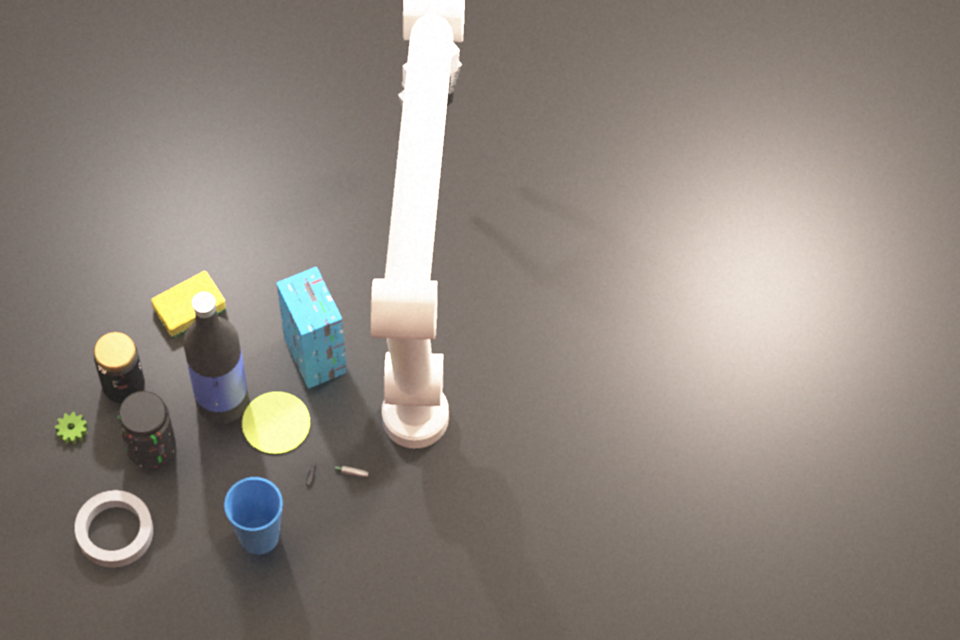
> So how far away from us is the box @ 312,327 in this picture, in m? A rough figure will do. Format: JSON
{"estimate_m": 3.6}
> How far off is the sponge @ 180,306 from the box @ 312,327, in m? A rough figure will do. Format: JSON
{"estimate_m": 0.3}
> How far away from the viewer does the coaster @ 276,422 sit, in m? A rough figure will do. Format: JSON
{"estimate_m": 3.7}
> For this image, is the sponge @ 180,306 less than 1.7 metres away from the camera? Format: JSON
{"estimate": false}
